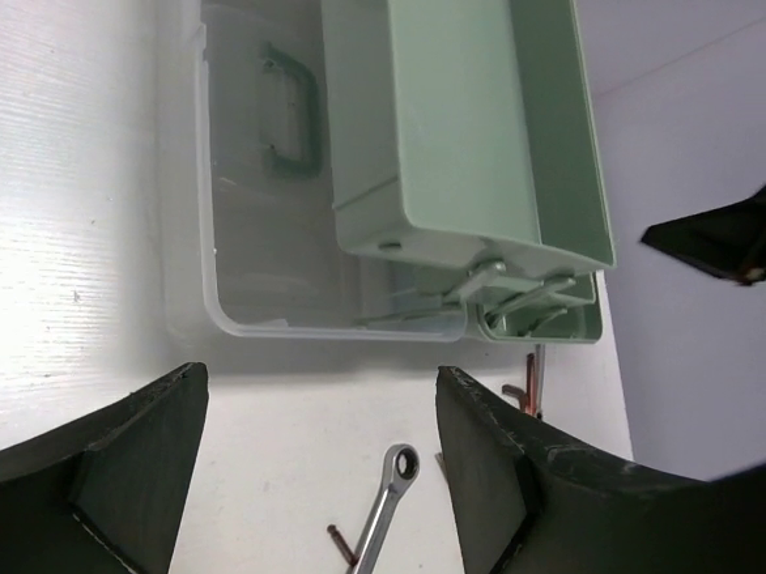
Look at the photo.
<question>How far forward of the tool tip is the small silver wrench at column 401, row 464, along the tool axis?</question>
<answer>0.118 meters more.</answer>
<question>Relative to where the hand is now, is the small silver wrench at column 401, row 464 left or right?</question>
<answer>Right!</answer>
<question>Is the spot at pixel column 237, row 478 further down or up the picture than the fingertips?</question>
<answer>The spot at pixel column 237, row 478 is further down in the picture.</answer>
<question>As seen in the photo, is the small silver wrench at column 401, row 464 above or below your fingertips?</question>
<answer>The small silver wrench at column 401, row 464 appears below the fingertips in the photo.</answer>
